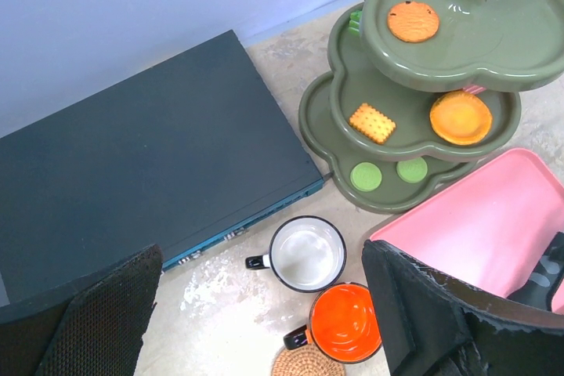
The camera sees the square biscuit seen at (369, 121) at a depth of 0.38 meters.
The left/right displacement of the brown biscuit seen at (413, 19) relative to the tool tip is 0.12 meters to the right.
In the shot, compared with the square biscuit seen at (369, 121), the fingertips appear lower.
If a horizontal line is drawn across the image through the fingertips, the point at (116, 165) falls above it.
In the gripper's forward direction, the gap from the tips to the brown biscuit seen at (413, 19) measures 0.22 meters.
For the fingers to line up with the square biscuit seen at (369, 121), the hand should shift 0.10 meters to the right.
